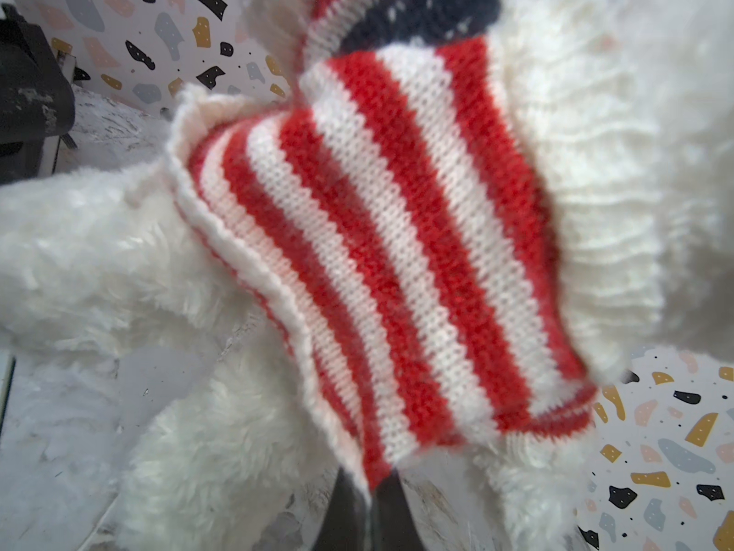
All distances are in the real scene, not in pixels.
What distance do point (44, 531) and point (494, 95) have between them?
0.316 meters

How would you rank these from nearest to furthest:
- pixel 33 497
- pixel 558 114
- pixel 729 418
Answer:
pixel 558 114 → pixel 33 497 → pixel 729 418

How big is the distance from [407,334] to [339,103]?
49mm

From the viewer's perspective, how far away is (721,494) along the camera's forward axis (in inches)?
18.38

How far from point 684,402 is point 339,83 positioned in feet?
2.355

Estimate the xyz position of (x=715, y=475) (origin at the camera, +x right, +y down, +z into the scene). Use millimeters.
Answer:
(528, 284, 473)

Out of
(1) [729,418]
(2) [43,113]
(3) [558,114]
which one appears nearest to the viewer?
(3) [558,114]

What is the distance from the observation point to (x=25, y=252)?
0.253 ft

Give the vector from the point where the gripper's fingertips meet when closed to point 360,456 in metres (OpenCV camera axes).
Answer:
(0.000, -0.012, -0.026)

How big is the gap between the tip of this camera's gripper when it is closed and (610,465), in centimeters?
68.9

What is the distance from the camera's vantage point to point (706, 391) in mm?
490

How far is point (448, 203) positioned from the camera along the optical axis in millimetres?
67

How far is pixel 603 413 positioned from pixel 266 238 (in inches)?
28.38

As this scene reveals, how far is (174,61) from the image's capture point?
50.7 cm

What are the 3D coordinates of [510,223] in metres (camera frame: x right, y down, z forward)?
(0.030, -0.010, 0.064)

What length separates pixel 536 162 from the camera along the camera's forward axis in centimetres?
6.1

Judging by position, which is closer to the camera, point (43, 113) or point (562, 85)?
point (562, 85)

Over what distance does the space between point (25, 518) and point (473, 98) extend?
1.035 feet

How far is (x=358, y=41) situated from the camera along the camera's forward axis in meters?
0.066

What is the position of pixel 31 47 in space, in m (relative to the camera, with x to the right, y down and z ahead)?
(-0.236, -0.151, 0.218)

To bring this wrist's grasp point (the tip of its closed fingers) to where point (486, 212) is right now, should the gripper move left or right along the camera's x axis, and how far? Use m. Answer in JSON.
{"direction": "right", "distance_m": 0.026}

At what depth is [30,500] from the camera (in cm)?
19.6

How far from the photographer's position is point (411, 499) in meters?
0.367

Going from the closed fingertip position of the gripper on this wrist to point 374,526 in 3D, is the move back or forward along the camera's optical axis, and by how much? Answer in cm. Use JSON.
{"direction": "back", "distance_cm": 3.0}

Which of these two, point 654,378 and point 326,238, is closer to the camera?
point 326,238

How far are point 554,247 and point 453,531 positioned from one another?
0.437 m
